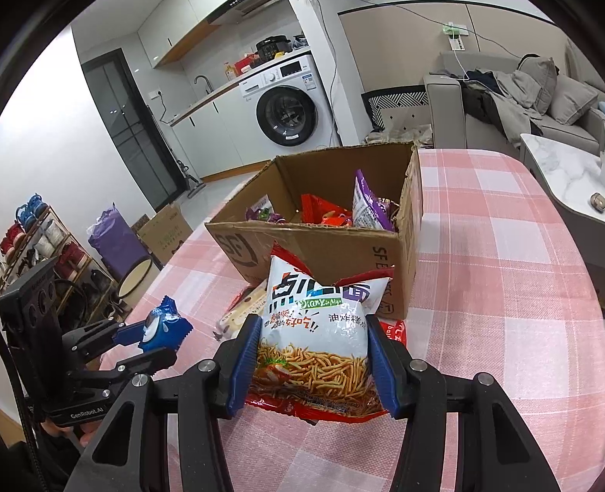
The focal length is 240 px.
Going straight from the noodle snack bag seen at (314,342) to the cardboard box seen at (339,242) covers 85mm.
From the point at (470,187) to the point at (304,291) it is 377mm.
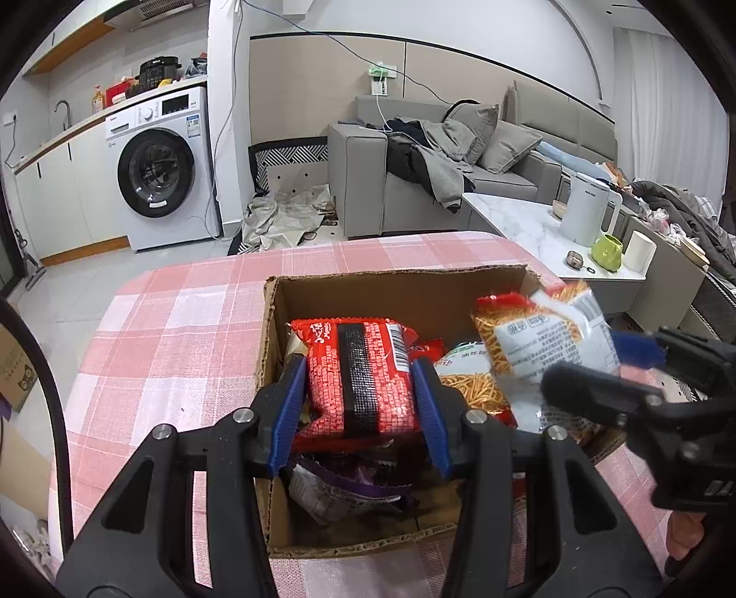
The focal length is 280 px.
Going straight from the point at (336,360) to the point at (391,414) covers 39mm.
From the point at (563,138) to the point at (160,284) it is 3804mm.
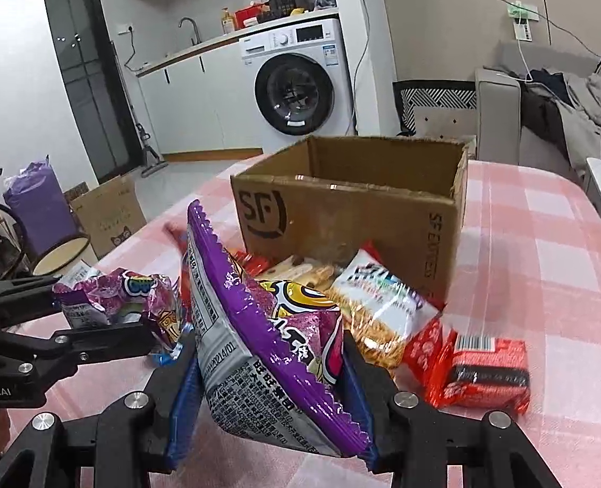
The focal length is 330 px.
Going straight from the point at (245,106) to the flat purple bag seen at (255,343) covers 2366mm.
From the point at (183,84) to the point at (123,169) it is 996mm.
